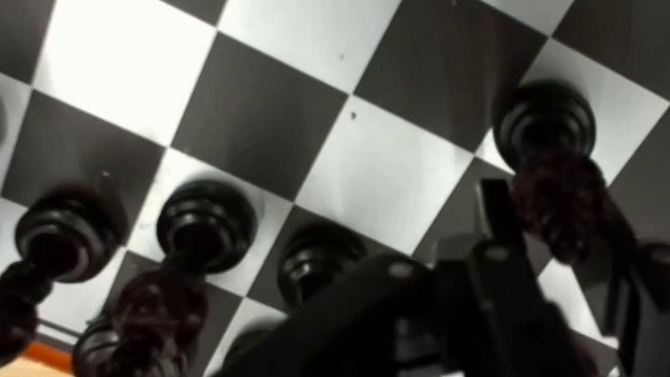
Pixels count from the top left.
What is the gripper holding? Nothing clearly visible
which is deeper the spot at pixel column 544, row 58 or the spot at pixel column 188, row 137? The spot at pixel column 188, row 137
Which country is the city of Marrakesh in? Morocco
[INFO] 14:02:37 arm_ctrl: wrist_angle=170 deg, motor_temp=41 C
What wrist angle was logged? 170 degrees
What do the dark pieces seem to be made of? They look like glossy plastic or polished, lacquered wood.
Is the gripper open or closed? It's hard to tell, because the gripper is dark and blurry, though its jaws look at least partly open.
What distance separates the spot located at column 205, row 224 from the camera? Approx. 19.6 centimetres
